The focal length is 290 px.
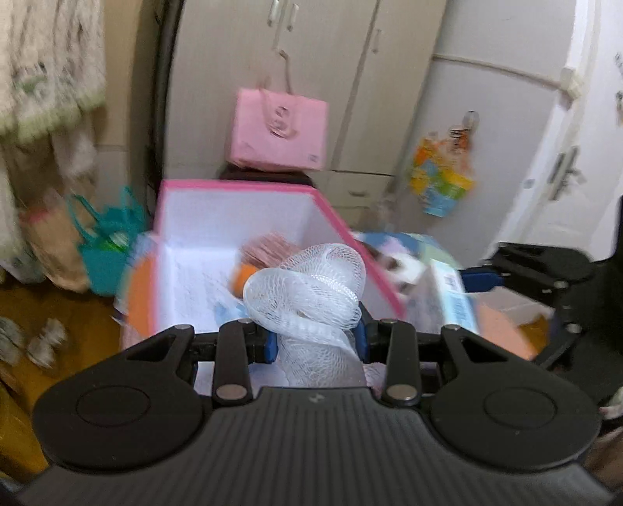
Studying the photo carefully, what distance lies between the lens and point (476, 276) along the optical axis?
18.5 centimetres

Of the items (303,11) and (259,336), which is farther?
(303,11)

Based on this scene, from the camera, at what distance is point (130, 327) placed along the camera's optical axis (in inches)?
10.72

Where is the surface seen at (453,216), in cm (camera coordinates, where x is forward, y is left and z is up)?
(106.1, -55.0, 9.2)

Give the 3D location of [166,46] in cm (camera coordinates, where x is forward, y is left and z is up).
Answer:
(75.2, 51.9, 68.0)

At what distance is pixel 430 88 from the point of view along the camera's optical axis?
45.26 inches

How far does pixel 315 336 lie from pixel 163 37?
119.9cm

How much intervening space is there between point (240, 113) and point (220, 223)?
0.64 m

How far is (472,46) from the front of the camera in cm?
87.4

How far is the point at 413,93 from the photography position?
1.15m

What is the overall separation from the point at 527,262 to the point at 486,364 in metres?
0.16

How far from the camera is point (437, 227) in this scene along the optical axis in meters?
1.14

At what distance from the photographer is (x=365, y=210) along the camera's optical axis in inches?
58.31

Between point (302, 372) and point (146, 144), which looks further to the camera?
point (146, 144)

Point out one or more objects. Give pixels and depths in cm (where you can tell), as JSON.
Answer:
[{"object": "black-and-white plush toy", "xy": [393, 264], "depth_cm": 38.5}, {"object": "white mesh bath sponge", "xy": [307, 288]}, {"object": "open pink box", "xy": [237, 187], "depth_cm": 36.5}]

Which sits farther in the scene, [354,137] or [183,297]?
[354,137]

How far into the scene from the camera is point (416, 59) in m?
1.05

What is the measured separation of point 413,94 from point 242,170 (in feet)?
2.77
